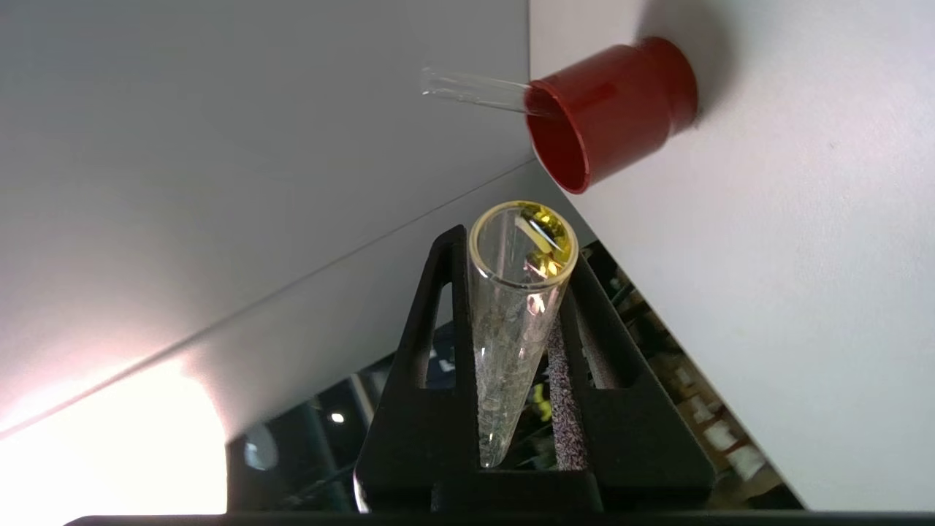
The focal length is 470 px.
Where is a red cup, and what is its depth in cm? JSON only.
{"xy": [618, 101], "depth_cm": 28.7}
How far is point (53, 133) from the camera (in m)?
0.347
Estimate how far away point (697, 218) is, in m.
0.370
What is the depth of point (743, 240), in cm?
33.1
